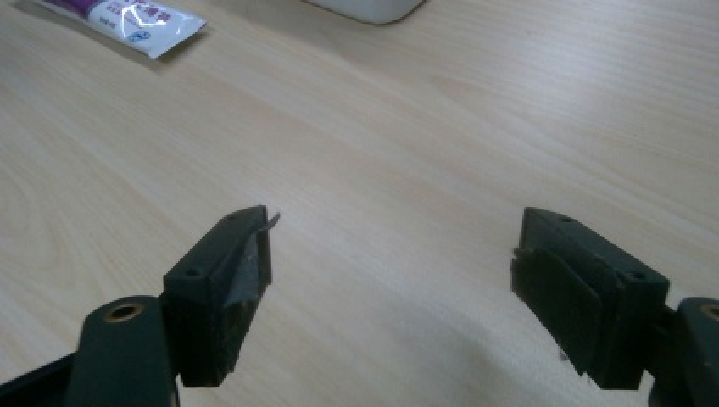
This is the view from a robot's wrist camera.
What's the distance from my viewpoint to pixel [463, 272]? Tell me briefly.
From the viewpoint of this photo, pixel [463, 272] is 14.6 centimeters away.

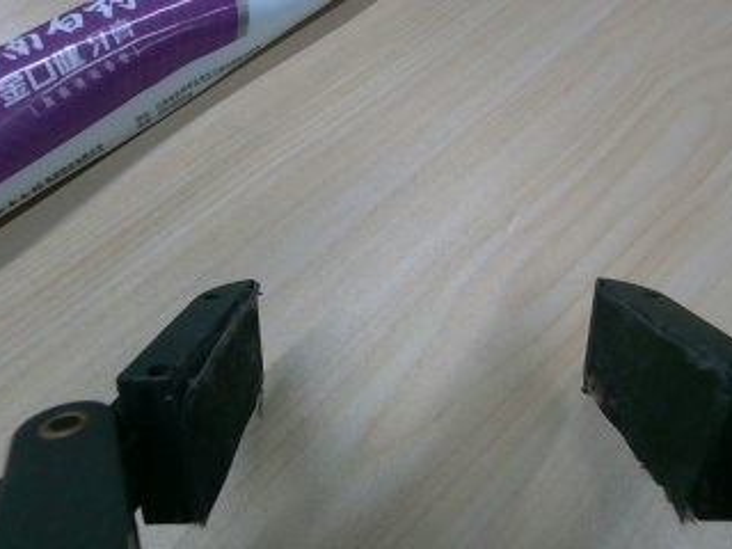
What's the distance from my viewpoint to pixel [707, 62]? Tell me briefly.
From the viewpoint of this photo, pixel [707, 62] is 16.6 centimeters away.

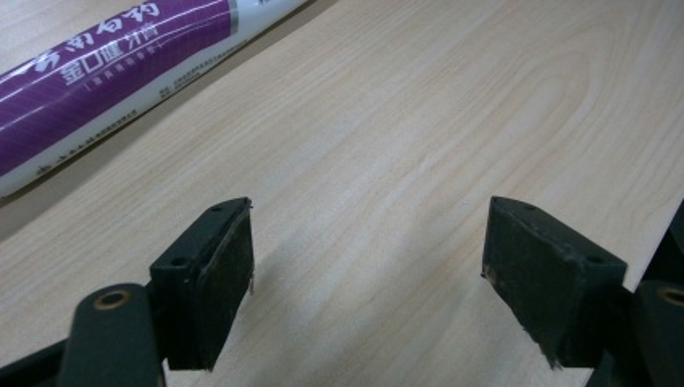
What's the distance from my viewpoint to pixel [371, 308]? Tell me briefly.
From the viewpoint of this photo, pixel [371, 308] is 11.0 centimeters away.

